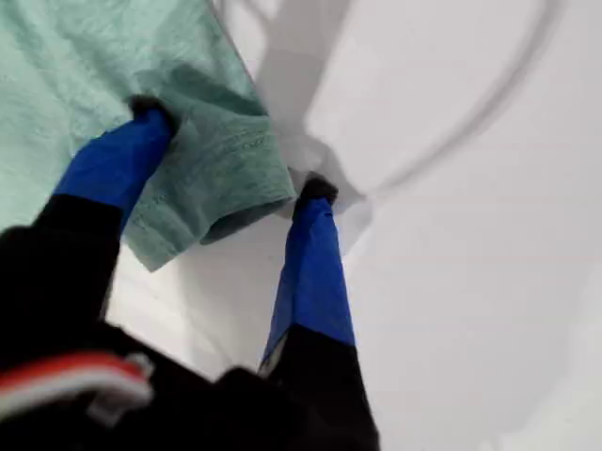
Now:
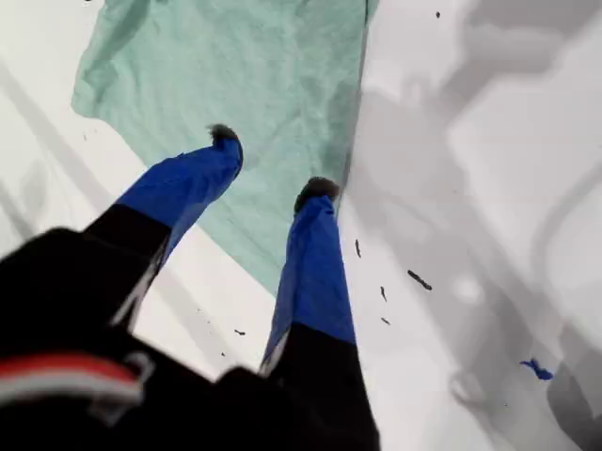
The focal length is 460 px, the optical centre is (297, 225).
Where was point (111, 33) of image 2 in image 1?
out of view
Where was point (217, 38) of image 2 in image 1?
out of view
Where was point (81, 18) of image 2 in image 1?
out of view
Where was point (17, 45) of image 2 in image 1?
out of view
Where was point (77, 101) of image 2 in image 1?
out of view
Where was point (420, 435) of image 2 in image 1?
out of view
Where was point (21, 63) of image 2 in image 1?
out of view
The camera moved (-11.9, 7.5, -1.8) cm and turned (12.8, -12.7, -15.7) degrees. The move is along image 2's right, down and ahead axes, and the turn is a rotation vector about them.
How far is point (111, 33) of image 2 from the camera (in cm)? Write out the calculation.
Match in image 1: out of view, so can't triangulate
Depth ~ 35.5 cm
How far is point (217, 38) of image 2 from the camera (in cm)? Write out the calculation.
Match in image 1: out of view, so can't triangulate
Depth ~ 29.3 cm
